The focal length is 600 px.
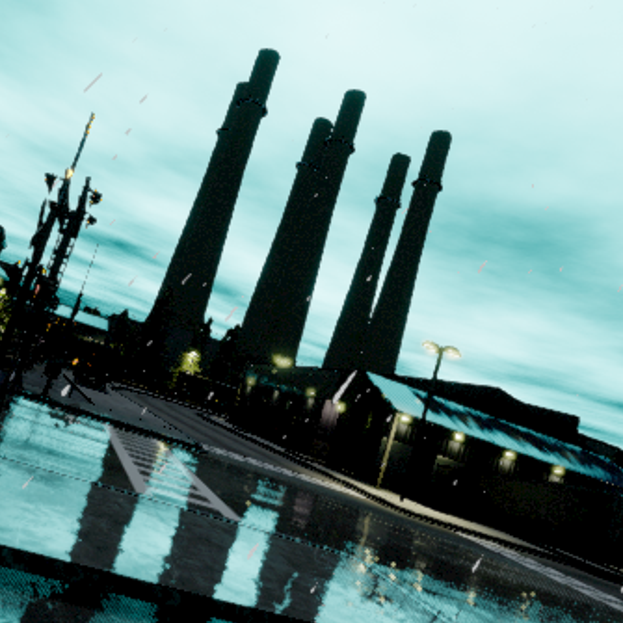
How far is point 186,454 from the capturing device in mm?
25304

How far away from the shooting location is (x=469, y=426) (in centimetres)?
4573

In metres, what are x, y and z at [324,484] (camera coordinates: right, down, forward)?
(0.45, 9.91, 34.25)

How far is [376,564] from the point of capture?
15.6m

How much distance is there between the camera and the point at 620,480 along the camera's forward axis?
5048cm

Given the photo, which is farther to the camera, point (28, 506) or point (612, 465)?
point (612, 465)

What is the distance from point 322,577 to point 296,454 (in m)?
37.9

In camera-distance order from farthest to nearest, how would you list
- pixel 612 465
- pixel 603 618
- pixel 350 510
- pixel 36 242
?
pixel 612 465 > pixel 350 510 > pixel 603 618 > pixel 36 242

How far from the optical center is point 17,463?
11.0 m

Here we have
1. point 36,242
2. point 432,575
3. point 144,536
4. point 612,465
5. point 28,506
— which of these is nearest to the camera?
point 28,506

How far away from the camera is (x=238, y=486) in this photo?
2108cm

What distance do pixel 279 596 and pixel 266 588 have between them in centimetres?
24

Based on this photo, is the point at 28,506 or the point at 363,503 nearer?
the point at 28,506

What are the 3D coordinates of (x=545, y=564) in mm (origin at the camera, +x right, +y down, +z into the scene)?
(11182, 12633, 31835)

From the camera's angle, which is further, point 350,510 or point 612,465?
point 612,465

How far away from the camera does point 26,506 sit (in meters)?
8.45

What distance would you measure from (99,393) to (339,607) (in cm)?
3817

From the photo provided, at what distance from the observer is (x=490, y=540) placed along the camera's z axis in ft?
111

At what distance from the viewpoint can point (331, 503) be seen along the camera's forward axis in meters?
26.1

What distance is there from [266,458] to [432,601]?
86.2 ft

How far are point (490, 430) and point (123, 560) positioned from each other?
42.9 meters

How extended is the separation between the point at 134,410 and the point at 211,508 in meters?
25.0

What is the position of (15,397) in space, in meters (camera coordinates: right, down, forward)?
(-13.18, 3.89, 24.53)
